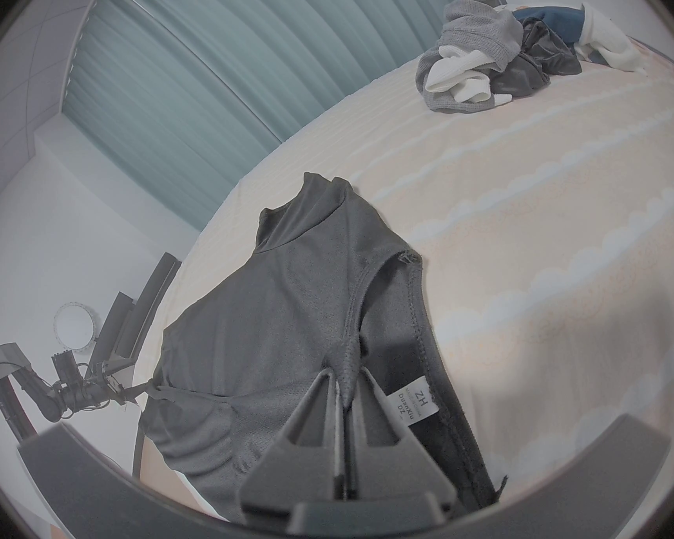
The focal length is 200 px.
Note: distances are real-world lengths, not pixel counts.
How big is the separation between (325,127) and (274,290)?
66.4 cm

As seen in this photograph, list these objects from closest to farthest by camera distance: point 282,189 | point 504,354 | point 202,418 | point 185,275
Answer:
point 504,354, point 202,418, point 282,189, point 185,275

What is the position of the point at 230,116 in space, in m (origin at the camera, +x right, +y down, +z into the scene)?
(-0.785, -1.113, 1.149)

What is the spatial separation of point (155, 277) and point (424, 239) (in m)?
2.529

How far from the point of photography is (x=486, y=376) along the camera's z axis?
0.079 m

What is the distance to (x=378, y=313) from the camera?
129 mm

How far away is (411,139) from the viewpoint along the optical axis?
9.18 inches

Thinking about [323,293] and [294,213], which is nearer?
[323,293]

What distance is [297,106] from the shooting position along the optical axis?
1108mm

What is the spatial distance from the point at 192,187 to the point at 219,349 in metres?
2.160

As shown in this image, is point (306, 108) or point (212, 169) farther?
point (212, 169)

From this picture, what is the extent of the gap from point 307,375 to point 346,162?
312 millimetres

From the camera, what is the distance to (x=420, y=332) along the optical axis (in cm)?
10.9

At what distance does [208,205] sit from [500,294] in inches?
95.19

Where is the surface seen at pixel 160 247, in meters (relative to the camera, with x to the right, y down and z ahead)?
(-1.950, -0.225, 1.806)

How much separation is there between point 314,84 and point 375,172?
4.250ft

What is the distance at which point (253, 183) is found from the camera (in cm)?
79.3

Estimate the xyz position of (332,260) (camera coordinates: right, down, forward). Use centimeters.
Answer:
(-0.5, -0.9, 19.0)

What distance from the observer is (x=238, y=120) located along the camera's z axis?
1182mm

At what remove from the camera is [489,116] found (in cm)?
16.7

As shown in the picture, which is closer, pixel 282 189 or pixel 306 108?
pixel 282 189

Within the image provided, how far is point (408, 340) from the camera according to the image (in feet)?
0.360

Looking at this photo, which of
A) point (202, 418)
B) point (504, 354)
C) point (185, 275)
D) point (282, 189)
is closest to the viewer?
point (504, 354)
